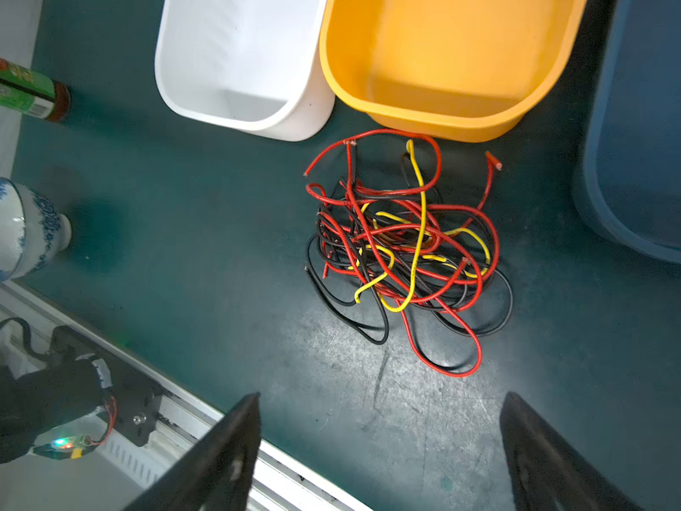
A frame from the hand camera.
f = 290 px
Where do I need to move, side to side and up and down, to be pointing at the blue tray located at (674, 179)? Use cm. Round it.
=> right: 20; up: 4
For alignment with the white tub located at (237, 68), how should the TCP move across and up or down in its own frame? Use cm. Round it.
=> left: 15; up: 11
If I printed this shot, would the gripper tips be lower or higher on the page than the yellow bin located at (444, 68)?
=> lower
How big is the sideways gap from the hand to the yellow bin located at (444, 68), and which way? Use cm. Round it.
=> right: 6
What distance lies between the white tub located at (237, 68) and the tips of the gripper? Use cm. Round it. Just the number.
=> 35
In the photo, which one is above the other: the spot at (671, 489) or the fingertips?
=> the fingertips
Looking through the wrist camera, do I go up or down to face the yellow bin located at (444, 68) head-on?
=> up
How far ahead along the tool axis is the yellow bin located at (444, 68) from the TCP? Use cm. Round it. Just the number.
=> 22
